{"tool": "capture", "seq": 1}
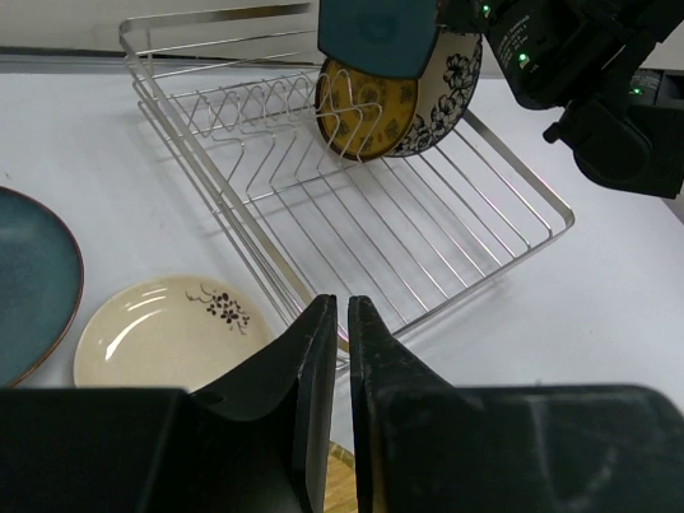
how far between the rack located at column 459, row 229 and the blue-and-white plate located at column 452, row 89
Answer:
16.6 cm
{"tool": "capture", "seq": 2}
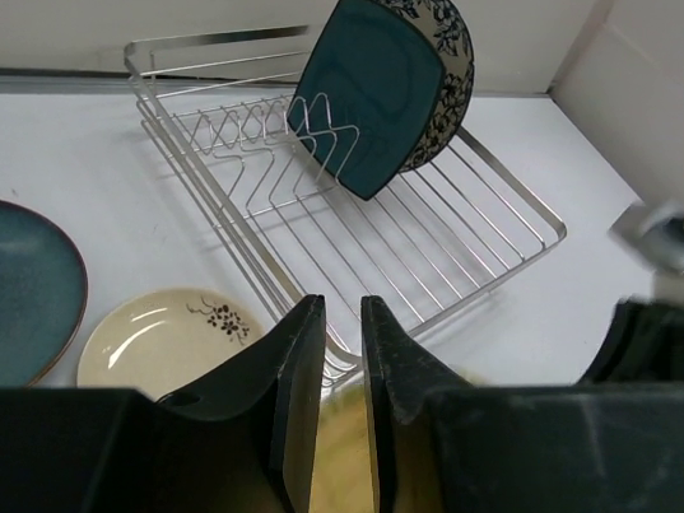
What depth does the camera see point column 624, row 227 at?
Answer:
29.1 cm
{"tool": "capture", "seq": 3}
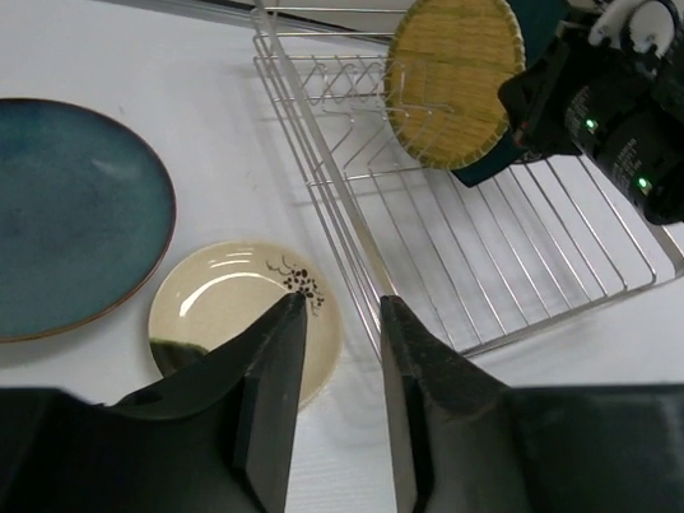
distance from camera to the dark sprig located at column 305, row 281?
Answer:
43.9 cm
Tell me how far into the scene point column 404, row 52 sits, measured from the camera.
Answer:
53.1 cm
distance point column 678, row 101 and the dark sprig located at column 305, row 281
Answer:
29.9 cm
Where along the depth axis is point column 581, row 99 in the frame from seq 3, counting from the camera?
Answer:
31.4 cm
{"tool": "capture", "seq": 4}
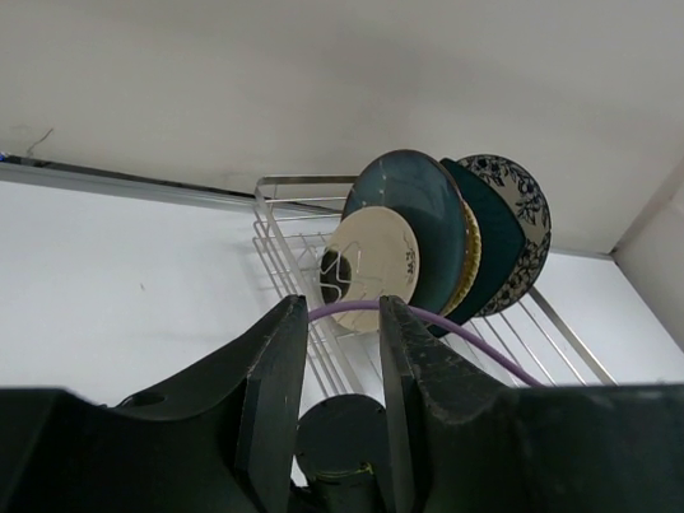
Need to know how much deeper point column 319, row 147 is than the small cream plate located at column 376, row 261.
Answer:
13.5 cm
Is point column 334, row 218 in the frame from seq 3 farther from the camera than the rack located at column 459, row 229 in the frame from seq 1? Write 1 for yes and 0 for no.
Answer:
0
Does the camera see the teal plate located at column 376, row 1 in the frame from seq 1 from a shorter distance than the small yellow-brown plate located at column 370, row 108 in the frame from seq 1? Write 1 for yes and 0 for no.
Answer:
1
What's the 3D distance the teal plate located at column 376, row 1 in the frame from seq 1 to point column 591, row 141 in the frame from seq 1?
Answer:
29.8 cm
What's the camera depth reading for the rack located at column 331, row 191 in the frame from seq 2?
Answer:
60.7 cm
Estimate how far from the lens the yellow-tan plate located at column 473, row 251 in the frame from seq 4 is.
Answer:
55.8 cm
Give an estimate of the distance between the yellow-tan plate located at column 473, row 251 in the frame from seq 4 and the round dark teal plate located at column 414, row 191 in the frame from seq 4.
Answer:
9.5 cm
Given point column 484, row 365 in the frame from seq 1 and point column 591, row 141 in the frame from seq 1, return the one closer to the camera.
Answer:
Point column 591, row 141 in the frame from seq 1
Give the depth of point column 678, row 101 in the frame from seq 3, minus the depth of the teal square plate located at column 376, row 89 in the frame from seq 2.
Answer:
-27.7 cm
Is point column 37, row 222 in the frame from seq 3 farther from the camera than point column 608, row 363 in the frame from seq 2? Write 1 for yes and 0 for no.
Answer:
1
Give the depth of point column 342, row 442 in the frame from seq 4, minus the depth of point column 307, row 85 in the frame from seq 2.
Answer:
-30.4 cm
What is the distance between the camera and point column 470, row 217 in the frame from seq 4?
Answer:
56.8 cm
